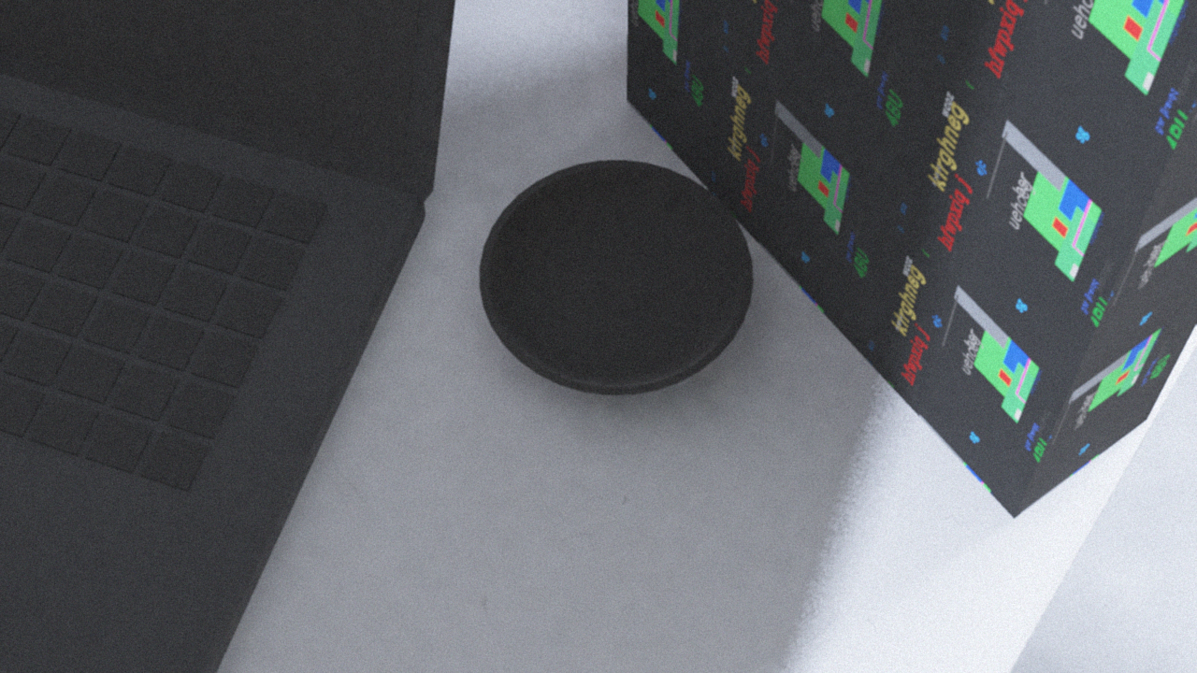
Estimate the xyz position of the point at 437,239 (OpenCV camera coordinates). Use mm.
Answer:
(-55, -33, 681)

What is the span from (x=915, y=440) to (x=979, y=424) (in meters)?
0.04

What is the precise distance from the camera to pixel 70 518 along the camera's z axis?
24.36 inches

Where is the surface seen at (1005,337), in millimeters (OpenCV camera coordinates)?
(115, 0, 567)

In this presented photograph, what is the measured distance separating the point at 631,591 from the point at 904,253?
13.3 cm

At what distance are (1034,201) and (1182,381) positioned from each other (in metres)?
0.89

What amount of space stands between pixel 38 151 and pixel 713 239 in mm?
231

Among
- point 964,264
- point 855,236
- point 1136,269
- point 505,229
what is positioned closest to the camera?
point 1136,269

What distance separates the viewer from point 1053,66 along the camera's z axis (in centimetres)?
47.3

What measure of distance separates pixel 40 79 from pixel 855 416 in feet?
0.99

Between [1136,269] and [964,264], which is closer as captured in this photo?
[1136,269]

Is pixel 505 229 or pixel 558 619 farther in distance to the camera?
pixel 505 229

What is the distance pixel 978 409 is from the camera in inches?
23.91

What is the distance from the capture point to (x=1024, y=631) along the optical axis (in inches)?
24.10

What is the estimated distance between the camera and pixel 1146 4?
0.43 metres

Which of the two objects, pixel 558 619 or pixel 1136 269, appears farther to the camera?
pixel 558 619

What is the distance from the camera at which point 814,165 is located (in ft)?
2.00

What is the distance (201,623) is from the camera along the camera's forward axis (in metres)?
0.60

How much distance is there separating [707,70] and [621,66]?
0.278 ft

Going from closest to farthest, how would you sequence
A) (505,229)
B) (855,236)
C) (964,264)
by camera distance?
1. (964,264)
2. (855,236)
3. (505,229)

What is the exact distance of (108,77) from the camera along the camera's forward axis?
68.7 centimetres

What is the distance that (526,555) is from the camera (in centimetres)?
62.5

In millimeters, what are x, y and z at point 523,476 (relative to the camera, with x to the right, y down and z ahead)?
(-24, 44, 638)
